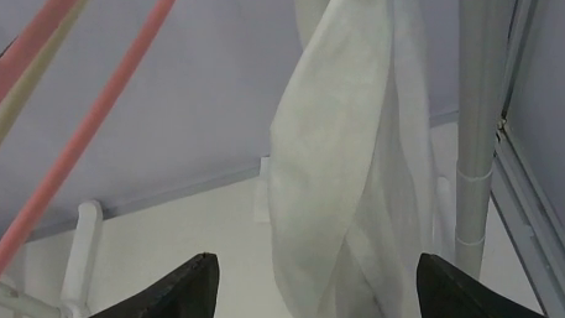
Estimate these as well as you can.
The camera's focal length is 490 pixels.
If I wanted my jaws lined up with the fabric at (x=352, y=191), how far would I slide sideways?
0.012 m right
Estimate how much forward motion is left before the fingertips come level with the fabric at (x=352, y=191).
~0.022 m
